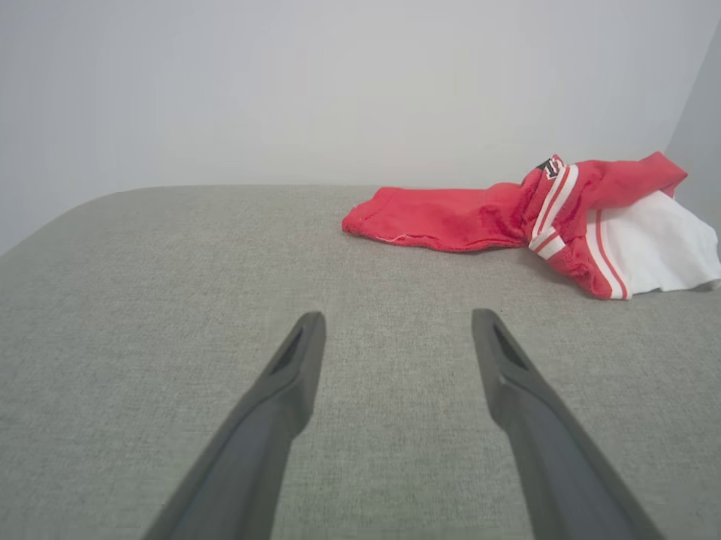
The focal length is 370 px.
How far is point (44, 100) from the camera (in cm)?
55.0
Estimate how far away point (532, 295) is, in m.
0.275
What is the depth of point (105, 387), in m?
0.210
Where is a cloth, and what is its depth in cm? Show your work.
Location: (593, 212)
Edges: (346, 232), (706, 224)
Size in pixels = sqrt((706 - 346)**2 + (232 - 224)**2) = 360 px
Real size ~ 29.9 cm
Distance = focal length * real size / size in pixels = 370 * 29.9 / 360 = 30.7 cm
